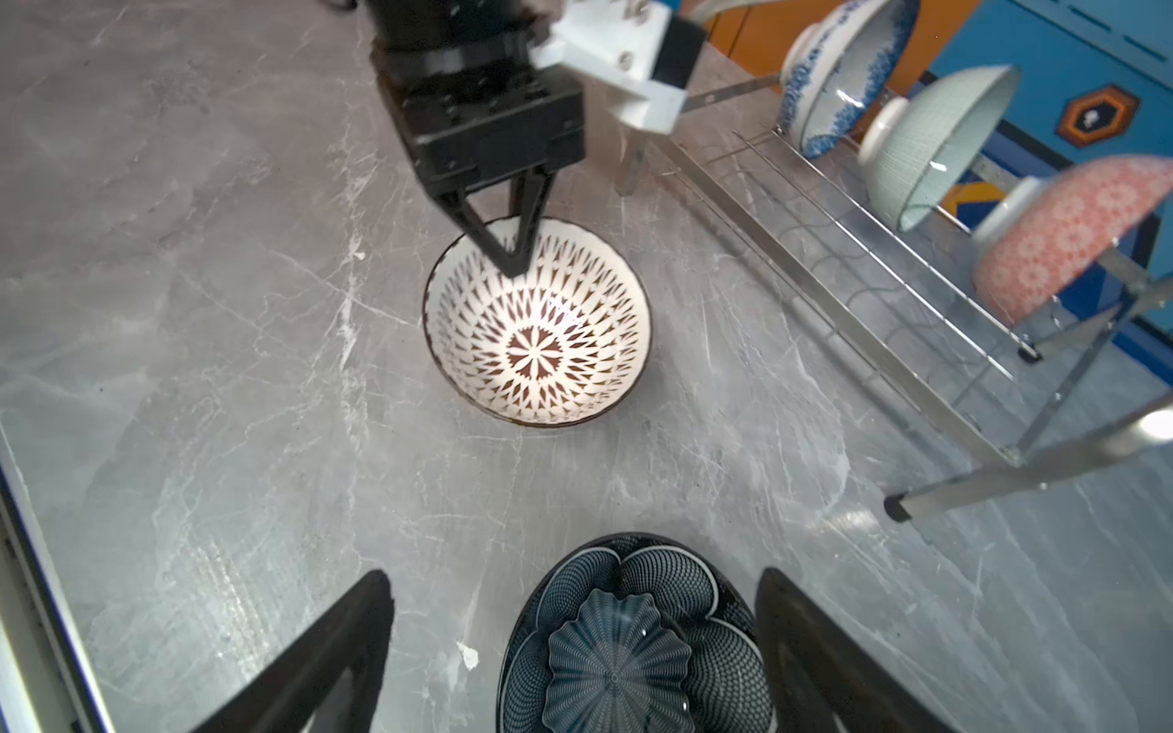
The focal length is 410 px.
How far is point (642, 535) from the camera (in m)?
0.185
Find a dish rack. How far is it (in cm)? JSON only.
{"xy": [983, 377], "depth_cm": 34.9}
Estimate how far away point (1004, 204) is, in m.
0.283
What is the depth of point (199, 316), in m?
0.258
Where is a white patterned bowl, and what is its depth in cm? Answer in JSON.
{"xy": [539, 342], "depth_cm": 24.9}
